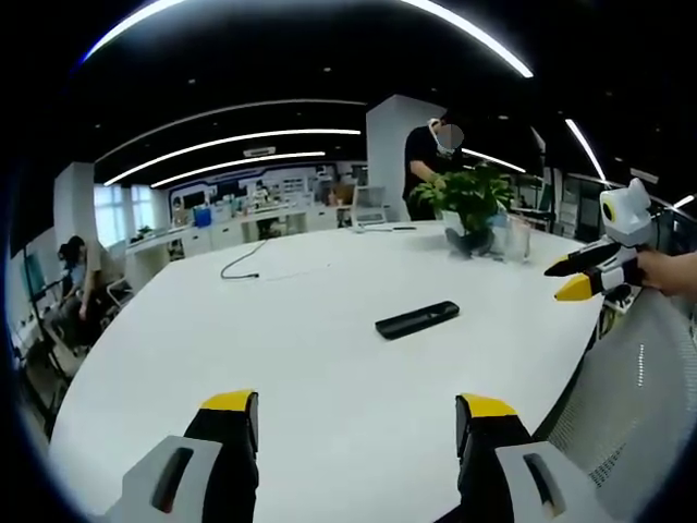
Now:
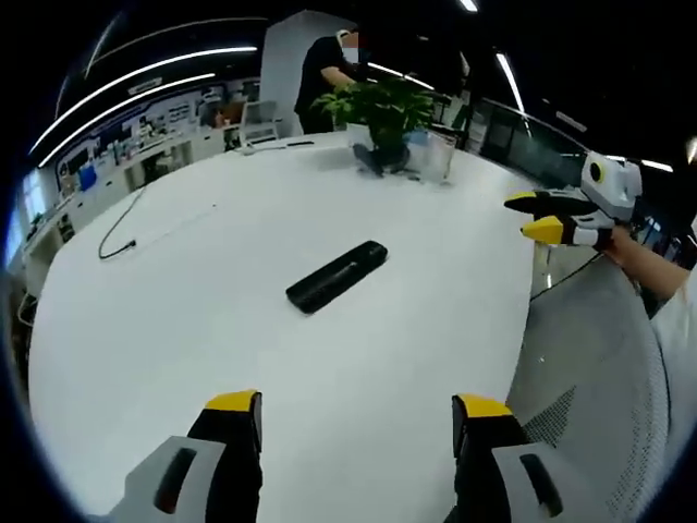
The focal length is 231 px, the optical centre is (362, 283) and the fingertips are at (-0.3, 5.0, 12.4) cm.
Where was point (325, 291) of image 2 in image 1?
[405, 328]
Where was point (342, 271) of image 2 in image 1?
[421, 318]
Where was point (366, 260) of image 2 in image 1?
[442, 313]
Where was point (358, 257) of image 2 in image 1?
[436, 310]
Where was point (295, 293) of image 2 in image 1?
[382, 325]
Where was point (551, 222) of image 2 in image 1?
[578, 279]
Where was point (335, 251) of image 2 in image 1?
[419, 304]
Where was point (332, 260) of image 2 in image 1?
[415, 310]
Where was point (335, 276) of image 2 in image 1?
[415, 320]
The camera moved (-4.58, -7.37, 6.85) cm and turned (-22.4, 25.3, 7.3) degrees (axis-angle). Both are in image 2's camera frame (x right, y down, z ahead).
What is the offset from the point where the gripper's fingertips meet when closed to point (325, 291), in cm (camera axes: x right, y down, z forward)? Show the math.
In image 1: (405, 328)
Lens distortion: small
Corrected for the turn = (405, 328) rotated by (22.4, -25.3, -7.3) degrees = (300, 236)
Disparity in y = 236 − 291 = -55 px
Pixels from centre = 236 − 283 = -47 px
Depth = (focal length × move down − pixels from centre × move ahead) / disparity = (231 × (-7.37) − (-47) × 6.85) / (-55) = (-1702.47 − (-321.95)) / (-55) = -1380.52 / (-55) = 25.1 cm
Right of the camera = (x − centre x) × depth / focal length = (325 − 362) × 25.1 / 231 = -4.0 cm
Down from the camera = (y − centre y) × depth / focal length = (291 − 283) × 25.1 / 231 = 0.9 cm
From the fingertips = (right, down, depth) − fingertips = (-4.0, 0.9, 25.1) − (-0.3, 5.0, 12.4) = (-3.7, -4.1, 12.7) cm
Between the fingers? no
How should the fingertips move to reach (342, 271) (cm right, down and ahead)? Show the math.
In image 1: (421, 318)
Lens distortion: small
Corrected for the turn = (421, 318) rotated by (22.4, -25.3, -7.3) degrees = (314, 224)
Disparity in y = 224 − 271 = -47 px
Pixels from centre = 224 − 283 = -59 px
Depth = (focal length × move down − pixels from centre × move ahead) / disparity = (231 × (-7.37) − (-59) × 6.85) / (-47) = (-1702.47 − (-404.15)) / (-47) = -1298.32 / (-47) = 27.6 cm
Right of the camera = (x − centre x) × depth / focal length = (342 − 362) × 27.6 / 231 = -2.4 cm
Down from the camera = (y − centre y) × depth / focal length = (271 − 283) × 27.6 / 231 = -1.4 cm
From the fingertips = (right, down, depth) − fingertips = (-2.4, -1.4, 27.6) − (-0.3, 5.0, 12.4) = (-2.1, -6.4, 15.2) cm
Between the fingers? no
